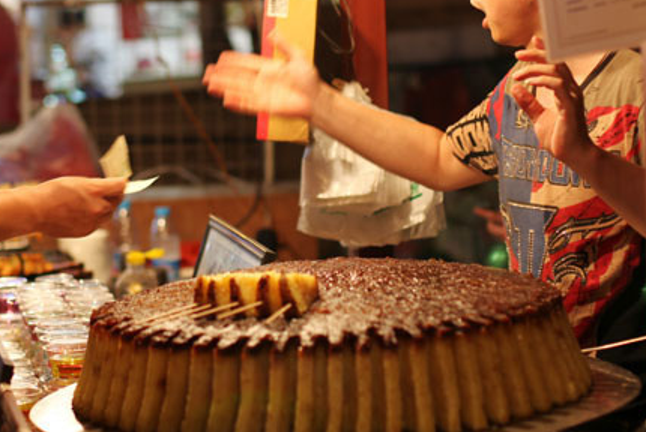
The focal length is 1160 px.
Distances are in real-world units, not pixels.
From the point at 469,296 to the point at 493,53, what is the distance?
24.4 feet

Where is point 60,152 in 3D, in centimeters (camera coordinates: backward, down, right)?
(-683, -38, -157)

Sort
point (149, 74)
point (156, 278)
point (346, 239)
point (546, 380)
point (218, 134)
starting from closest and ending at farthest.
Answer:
point (546, 380)
point (346, 239)
point (156, 278)
point (218, 134)
point (149, 74)

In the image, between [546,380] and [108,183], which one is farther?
[108,183]

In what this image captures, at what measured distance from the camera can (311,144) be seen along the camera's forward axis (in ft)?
12.5

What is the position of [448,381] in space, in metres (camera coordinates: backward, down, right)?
(-1.86, 0.26, 0.19)

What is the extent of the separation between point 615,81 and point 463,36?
6731 millimetres

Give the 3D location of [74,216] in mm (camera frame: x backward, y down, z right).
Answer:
(-2348, 3, -509)

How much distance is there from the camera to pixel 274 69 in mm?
2433

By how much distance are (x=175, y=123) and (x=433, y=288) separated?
30.9ft

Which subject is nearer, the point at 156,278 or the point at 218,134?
the point at 156,278

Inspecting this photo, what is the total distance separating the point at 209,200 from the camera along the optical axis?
713 cm

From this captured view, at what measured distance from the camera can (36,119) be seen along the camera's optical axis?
6.93 meters

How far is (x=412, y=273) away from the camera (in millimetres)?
2404

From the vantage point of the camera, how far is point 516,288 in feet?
7.15

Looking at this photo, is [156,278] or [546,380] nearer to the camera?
[546,380]

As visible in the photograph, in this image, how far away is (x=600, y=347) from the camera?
2534 mm

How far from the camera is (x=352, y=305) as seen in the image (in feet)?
6.85

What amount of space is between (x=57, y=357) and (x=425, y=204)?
135cm

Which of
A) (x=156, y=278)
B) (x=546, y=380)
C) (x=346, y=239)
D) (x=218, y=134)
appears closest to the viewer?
(x=546, y=380)

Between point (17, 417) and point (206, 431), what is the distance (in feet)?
0.96

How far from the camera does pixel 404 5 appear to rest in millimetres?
9134

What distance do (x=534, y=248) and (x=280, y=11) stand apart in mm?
1409
